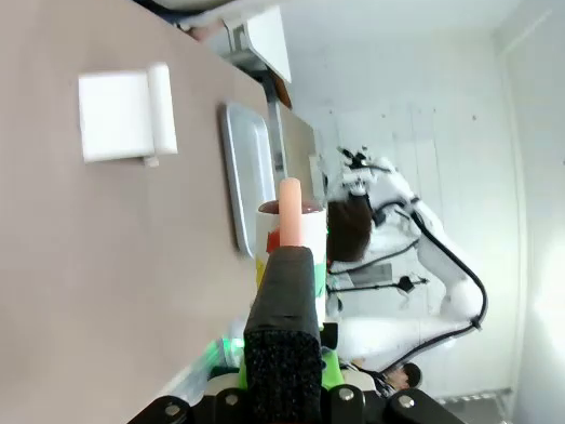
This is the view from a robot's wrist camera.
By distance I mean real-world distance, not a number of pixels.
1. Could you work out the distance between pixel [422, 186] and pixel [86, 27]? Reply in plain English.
The direct distance between pixel [422, 186] and pixel [86, 27] works out to 351.0 cm.
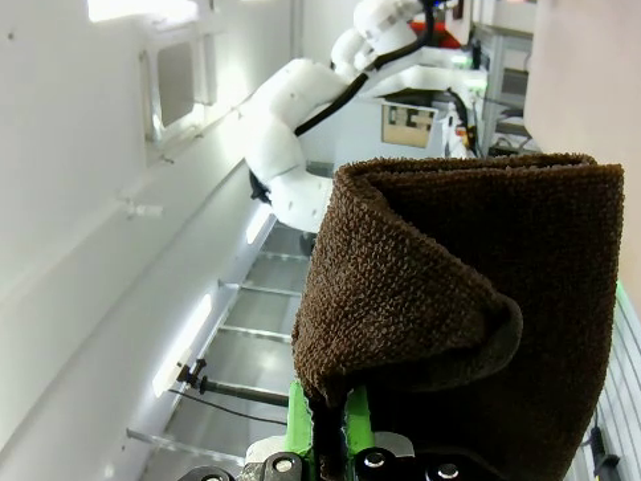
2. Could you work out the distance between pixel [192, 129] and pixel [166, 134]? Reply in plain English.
The direct distance between pixel [192, 129] and pixel [166, 134] works out to 39.2 cm.
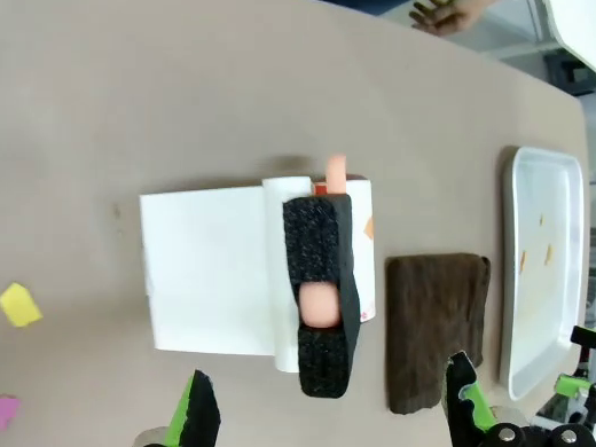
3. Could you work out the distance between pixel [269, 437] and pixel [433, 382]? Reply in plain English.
The direct distance between pixel [269, 437] and pixel [433, 382] works out to 19.3 cm.
